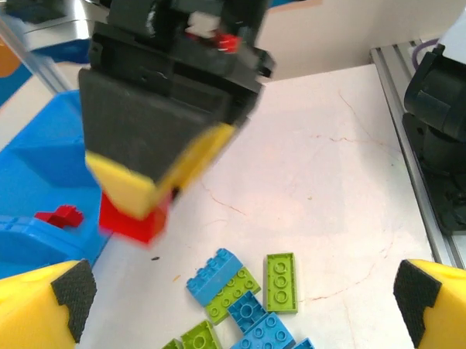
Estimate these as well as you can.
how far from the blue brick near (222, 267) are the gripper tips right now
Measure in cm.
About 26.3 cm.
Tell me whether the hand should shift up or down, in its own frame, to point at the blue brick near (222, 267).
Down.
